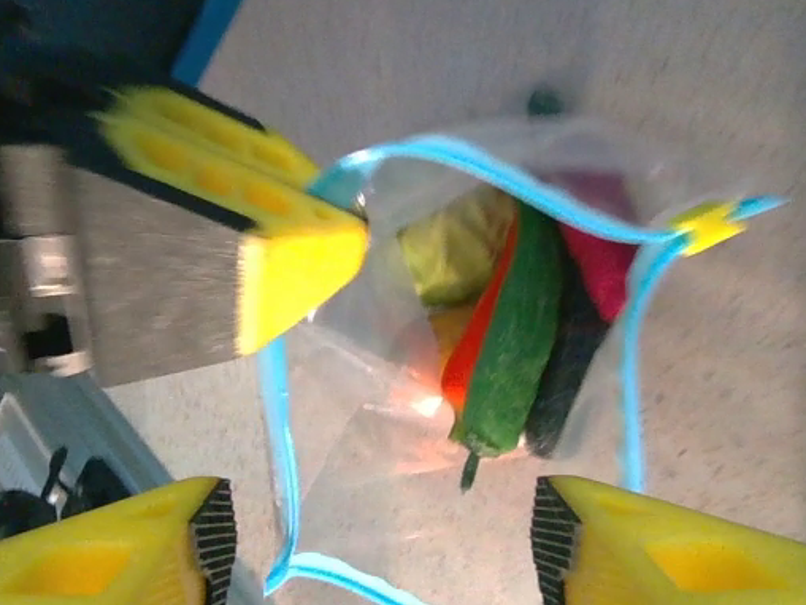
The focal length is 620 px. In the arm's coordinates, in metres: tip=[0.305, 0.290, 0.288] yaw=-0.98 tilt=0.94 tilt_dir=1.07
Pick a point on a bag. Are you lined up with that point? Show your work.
Bag: at (387, 521)
Spot straight below the gripper: (671, 497)
Offset right in the image ~ -0.170 m
Offset up in the image ~ -0.013 m
Image right, in the arm's axes = (cos(yaw), sin(yaw)) = (cos(-0.98), sin(-0.98)) = (0.557, -0.830)
Image up, in the arm's axes = (-sin(yaw), cos(yaw)) = (0.830, 0.557)
Move = offset right * image right + offset up * image up = -0.170 * (0.557, -0.830) + (-0.013) * (0.830, 0.557) = (-0.105, 0.134) m
New position = tip + move = (0.305, 0.290) + (-0.105, 0.134) = (0.200, 0.424) m
Length of the move = sqrt((-0.105)**2 + 0.134**2) = 0.170 m
Lined up (within 0.02 m)? 0.170 >= 0.02, so no
